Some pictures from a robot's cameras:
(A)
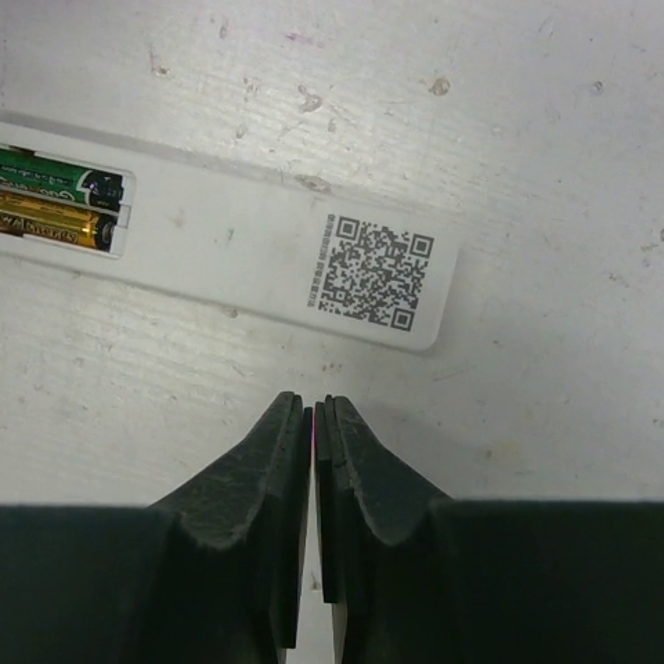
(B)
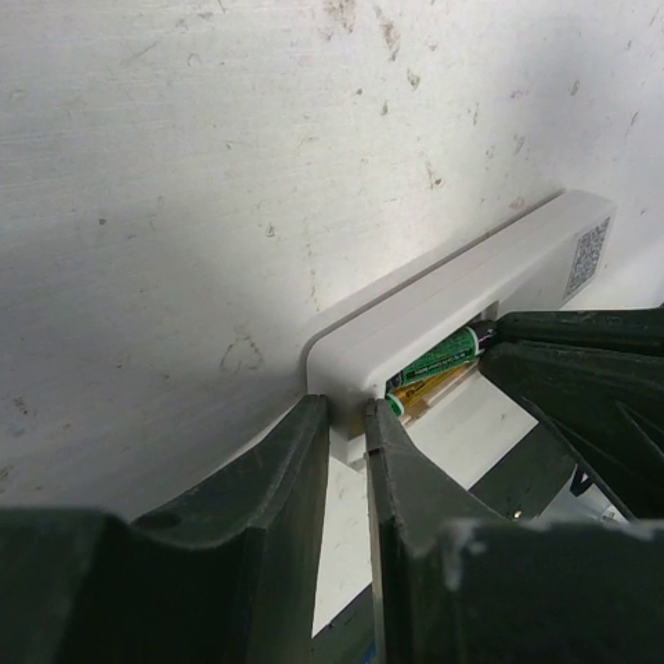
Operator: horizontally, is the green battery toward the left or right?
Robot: right
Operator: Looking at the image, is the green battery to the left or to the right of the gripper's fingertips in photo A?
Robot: left
